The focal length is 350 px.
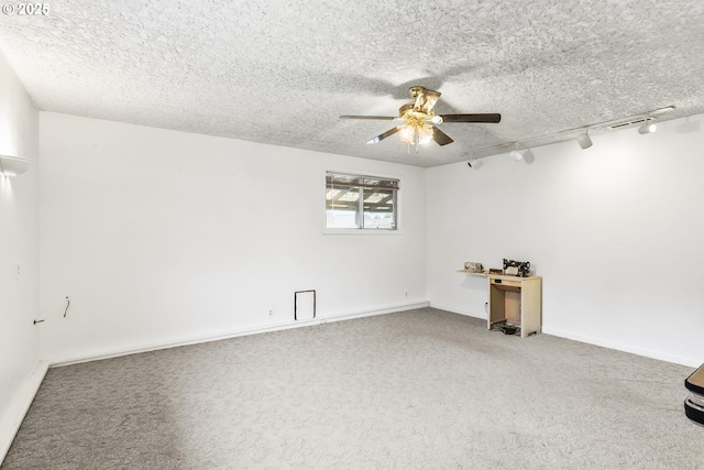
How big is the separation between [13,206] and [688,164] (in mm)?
6094

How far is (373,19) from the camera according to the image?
2.00 m

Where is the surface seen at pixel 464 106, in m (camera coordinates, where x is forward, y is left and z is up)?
(3.36, -1.07, 1.22)

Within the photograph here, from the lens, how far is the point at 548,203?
484cm

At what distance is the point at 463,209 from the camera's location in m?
5.98

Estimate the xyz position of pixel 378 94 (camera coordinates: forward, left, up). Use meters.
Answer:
(3.05, -0.23, 1.21)

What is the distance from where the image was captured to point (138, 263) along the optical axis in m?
4.00

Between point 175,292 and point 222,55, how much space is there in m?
2.88

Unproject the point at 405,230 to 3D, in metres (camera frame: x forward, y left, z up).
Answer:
(6.31, -0.95, 0.08)

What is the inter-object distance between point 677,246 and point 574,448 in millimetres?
2830

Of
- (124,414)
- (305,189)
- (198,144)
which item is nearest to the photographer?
(124,414)

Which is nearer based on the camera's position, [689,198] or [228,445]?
[228,445]

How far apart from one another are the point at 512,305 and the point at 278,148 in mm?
4107

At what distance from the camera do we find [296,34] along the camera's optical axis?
216cm

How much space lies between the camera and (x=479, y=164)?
18.7ft

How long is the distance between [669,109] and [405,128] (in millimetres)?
2655

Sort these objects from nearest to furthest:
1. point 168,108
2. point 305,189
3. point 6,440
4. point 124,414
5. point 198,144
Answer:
point 6,440, point 124,414, point 168,108, point 198,144, point 305,189

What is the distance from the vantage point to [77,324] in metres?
3.67

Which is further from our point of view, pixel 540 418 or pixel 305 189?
pixel 305 189

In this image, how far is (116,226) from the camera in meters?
3.88

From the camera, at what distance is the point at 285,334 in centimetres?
470

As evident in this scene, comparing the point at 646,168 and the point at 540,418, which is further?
the point at 646,168

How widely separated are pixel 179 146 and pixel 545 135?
4.45 m
